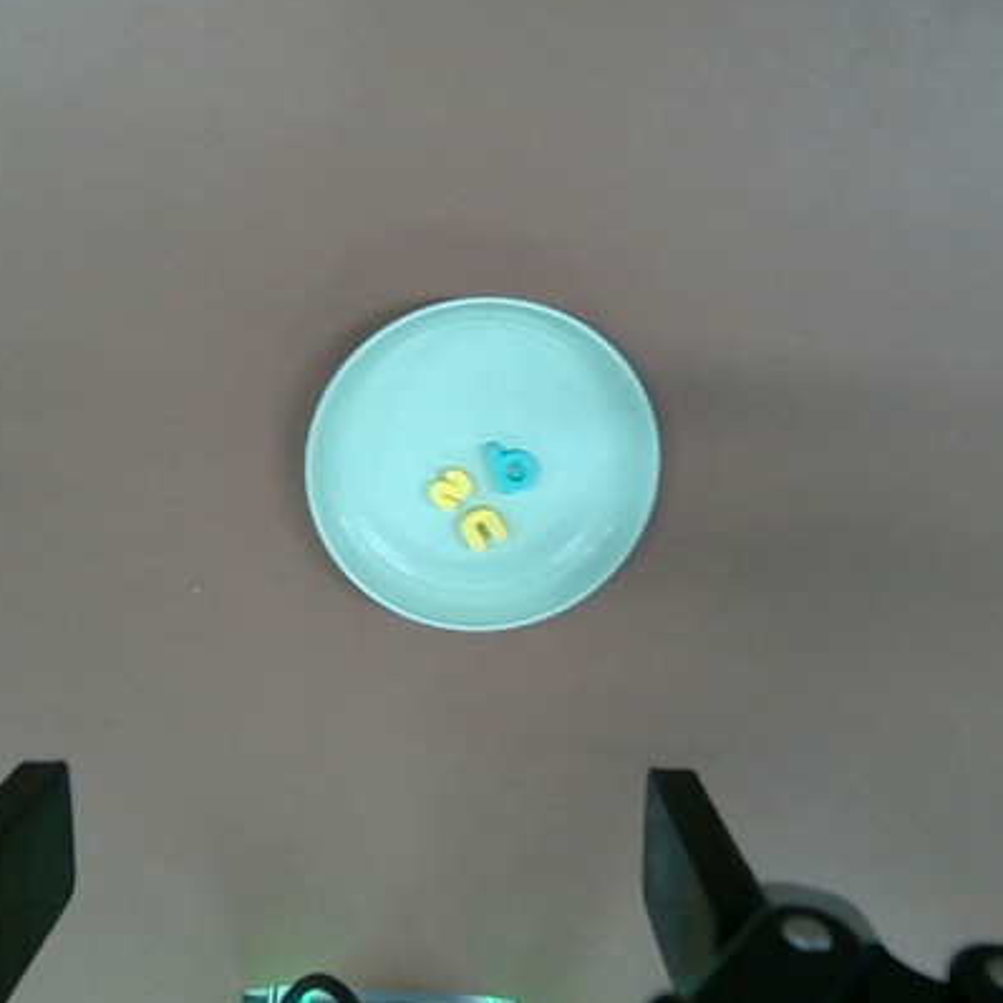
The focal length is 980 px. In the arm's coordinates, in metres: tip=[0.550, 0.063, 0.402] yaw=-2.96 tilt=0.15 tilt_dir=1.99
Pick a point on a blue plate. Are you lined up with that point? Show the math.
Blue plate: pixel (485, 444)
Going straight down, the gripper lands at: (380, 360)
Offset right in the image: about 0.059 m
Offset up in the image: about -0.051 m
Image right, in the arm's axes = (cos(yaw), sin(yaw)) = (cos(-2.96), sin(-2.96)) = (-0.984, -0.181)
Image up, in the arm's axes = (-sin(yaw), cos(yaw)) = (0.181, -0.984)
Move = offset right * image right + offset up * image up = 0.059 * (-0.984, -0.181) + (-0.051) * (0.181, -0.984) = (-0.067, 0.040) m
New position = tip + move = (0.550, 0.063) + (-0.067, 0.040) = (0.483, 0.103) m
Length of the move = sqrt((-0.067)^2 + 0.040^2) = 0.078 m
Lined up (within 0.02 m)? 0.078 >= 0.02, so no
